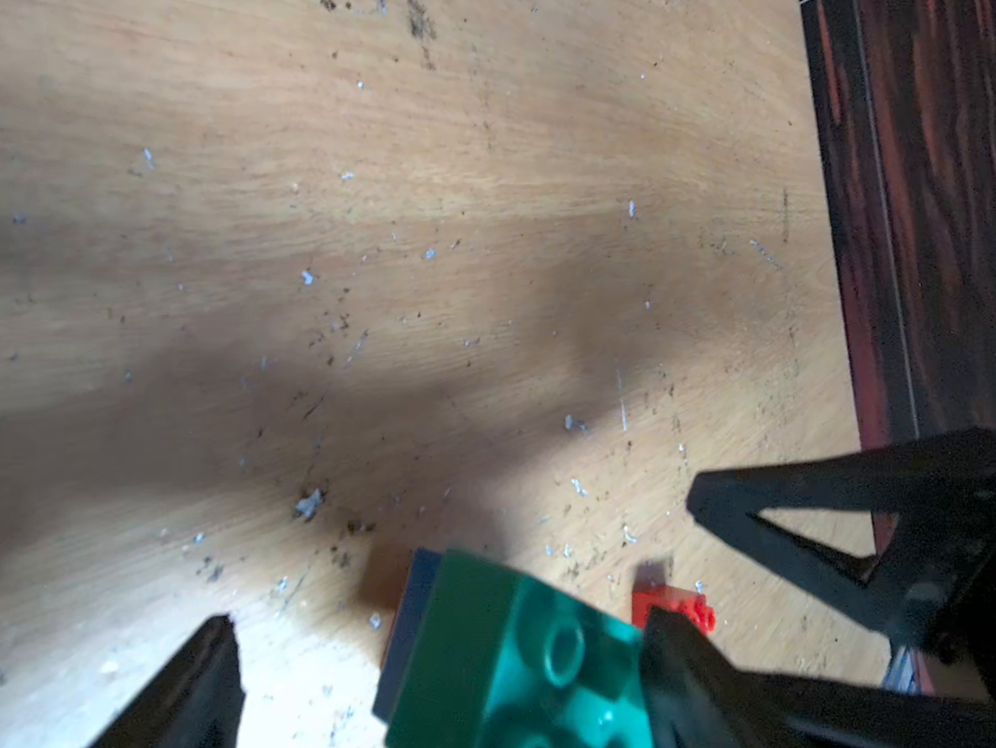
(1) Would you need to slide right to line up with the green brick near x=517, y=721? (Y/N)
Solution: Y.
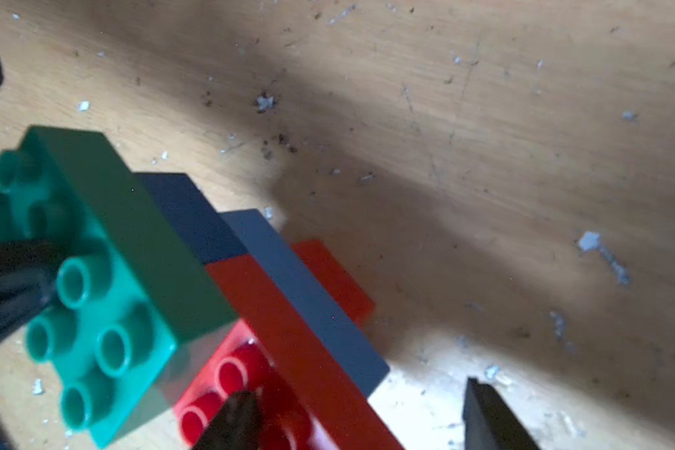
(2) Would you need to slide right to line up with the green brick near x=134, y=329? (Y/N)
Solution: N.
